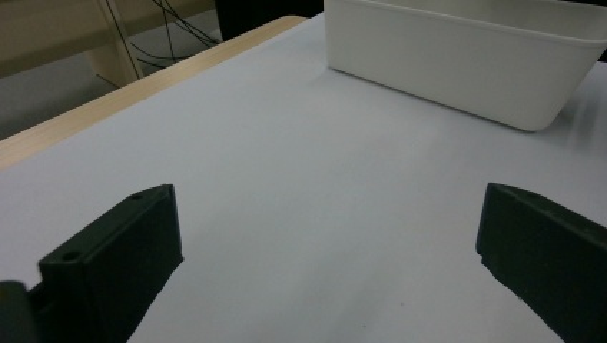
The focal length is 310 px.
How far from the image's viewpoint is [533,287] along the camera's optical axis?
0.251 ft

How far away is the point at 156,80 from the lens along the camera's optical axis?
457mm

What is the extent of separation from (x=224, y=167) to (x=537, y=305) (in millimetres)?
253

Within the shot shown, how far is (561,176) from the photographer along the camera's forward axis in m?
0.273

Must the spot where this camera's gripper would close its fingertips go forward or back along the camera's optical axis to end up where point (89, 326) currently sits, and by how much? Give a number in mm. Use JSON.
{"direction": "back", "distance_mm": 57}

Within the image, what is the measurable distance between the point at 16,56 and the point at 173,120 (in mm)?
1370

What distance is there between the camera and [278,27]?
585mm

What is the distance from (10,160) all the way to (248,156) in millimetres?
256

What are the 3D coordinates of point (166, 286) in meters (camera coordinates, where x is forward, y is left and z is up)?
(0.203, 0.090, -0.075)

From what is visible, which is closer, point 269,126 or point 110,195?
point 110,195

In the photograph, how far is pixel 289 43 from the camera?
1.659 ft

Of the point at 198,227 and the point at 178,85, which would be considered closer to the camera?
the point at 198,227

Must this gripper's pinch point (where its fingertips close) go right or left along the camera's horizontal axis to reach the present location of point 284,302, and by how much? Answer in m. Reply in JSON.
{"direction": "left", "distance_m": 0.022}

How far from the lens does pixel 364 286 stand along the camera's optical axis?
0.204m

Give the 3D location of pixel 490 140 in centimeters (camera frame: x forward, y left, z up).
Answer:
(31.1, -18.8, 3.1)

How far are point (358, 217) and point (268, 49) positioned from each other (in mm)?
349

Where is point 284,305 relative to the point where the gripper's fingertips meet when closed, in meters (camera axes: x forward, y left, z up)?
(0.082, 0.022, -0.077)

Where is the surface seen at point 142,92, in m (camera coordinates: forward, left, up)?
(0.432, 0.225, 0.112)

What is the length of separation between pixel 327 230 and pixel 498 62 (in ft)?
0.743

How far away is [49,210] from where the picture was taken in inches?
9.88

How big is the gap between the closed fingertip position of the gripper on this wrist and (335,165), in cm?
17.8

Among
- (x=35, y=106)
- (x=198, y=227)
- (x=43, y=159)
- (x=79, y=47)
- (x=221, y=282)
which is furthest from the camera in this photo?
(x=35, y=106)

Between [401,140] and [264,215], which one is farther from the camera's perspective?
[401,140]

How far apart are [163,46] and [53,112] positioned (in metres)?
0.767

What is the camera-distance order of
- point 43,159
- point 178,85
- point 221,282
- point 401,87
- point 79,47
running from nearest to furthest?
point 221,282 < point 43,159 < point 401,87 < point 178,85 < point 79,47

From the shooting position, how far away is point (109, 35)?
1.443m

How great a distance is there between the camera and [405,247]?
22.4cm
